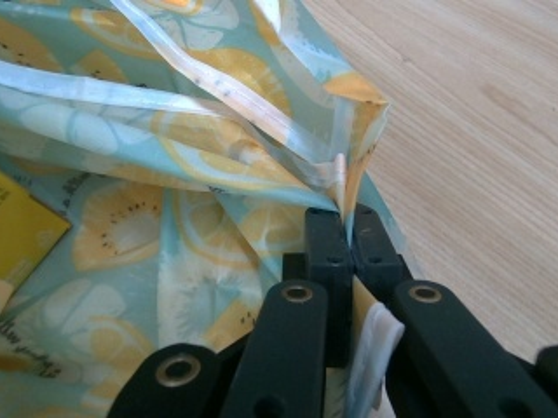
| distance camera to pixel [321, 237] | 3.5 inches |
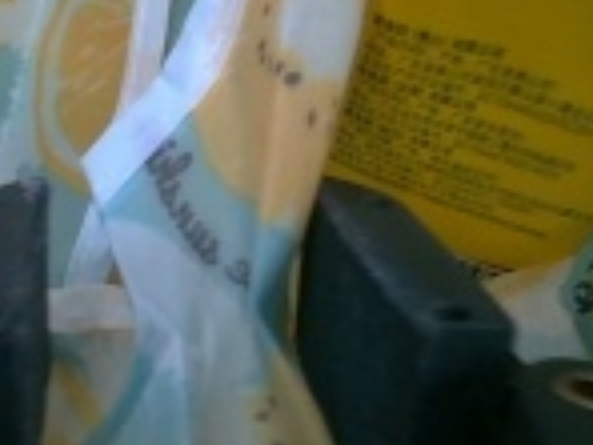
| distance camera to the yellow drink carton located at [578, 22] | 3.9 inches |
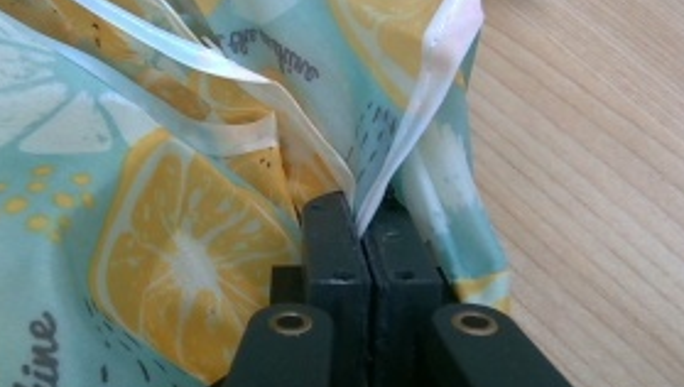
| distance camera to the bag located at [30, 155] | 3.4 inches |
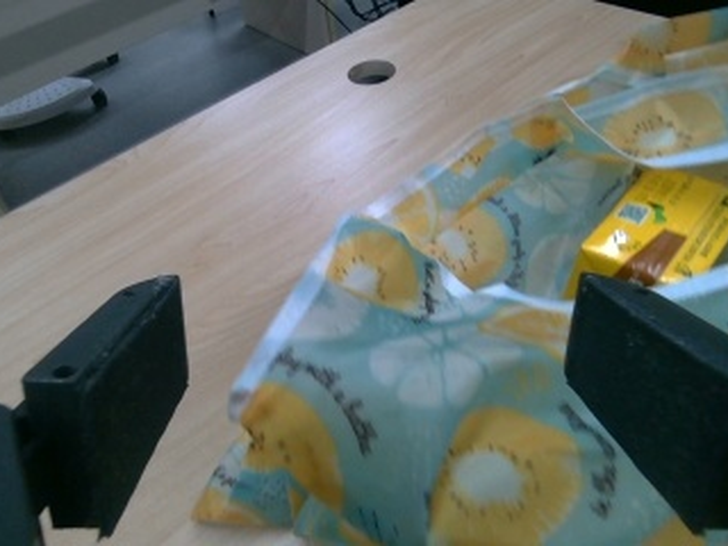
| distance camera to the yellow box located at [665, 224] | 7.9 inches |
